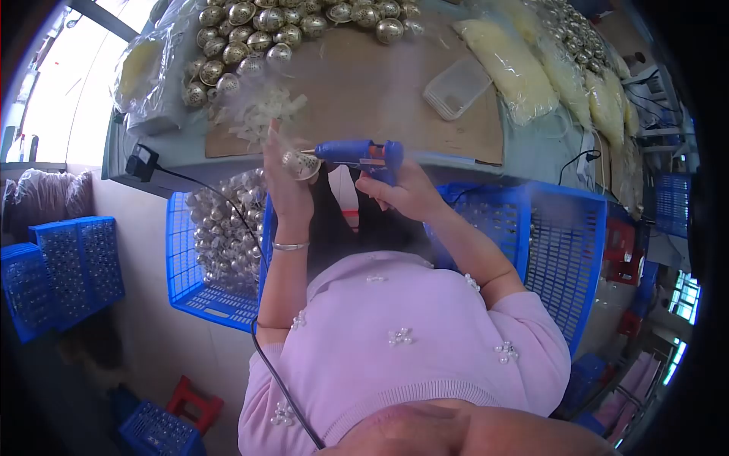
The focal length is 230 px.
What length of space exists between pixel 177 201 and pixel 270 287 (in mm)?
734

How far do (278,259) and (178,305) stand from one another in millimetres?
826

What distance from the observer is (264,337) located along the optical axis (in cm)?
31.8

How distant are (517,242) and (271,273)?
48.8 cm

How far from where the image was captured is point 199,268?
0.993m

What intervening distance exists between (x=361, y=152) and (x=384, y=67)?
0.282m

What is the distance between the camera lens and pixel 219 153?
0.380m

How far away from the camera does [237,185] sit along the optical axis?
2.597 feet

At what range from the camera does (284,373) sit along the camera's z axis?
0.212m

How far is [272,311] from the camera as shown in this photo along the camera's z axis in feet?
1.106

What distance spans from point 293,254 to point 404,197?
0.180 metres

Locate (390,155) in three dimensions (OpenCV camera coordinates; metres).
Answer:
(0.043, -0.075, 0.236)

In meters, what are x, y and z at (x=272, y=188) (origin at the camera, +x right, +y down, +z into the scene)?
(-0.102, -0.052, 0.299)

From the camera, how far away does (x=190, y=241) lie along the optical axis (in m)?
0.899

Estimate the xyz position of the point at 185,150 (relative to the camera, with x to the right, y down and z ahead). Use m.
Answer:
(-0.327, -0.152, 0.367)

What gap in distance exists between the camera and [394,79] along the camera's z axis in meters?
0.389

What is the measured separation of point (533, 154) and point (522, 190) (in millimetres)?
107

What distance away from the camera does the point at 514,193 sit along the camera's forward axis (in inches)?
16.65
